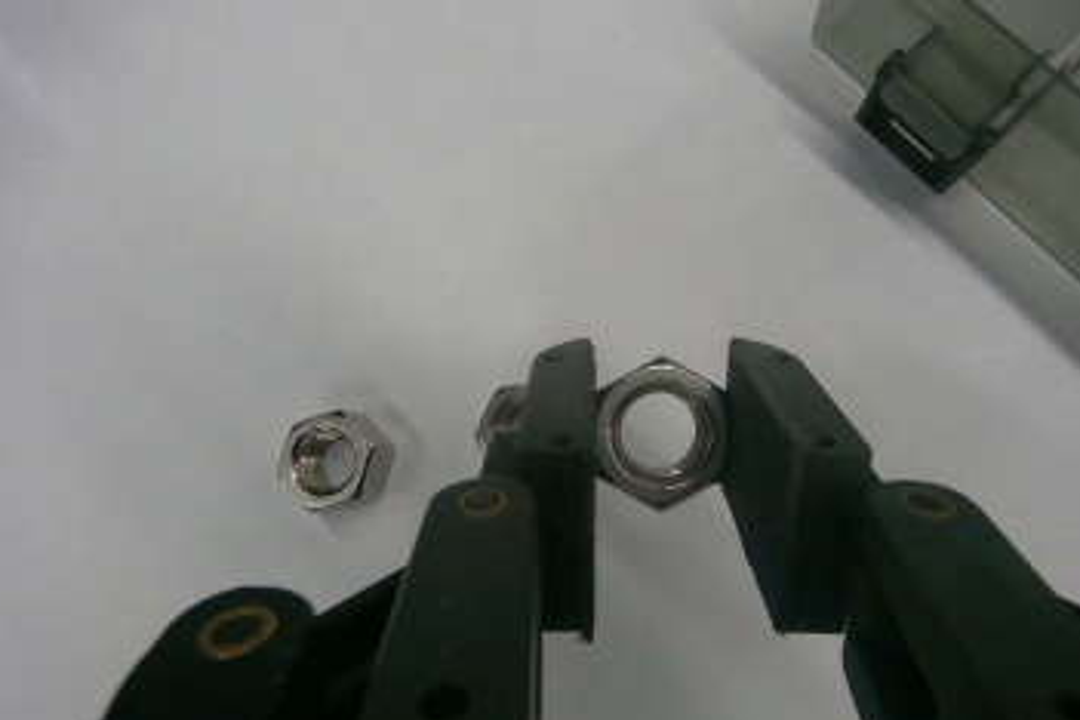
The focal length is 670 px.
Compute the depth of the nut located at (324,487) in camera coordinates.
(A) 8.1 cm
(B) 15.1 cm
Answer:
(B)
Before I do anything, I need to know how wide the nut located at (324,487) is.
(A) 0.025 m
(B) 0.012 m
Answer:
(A)
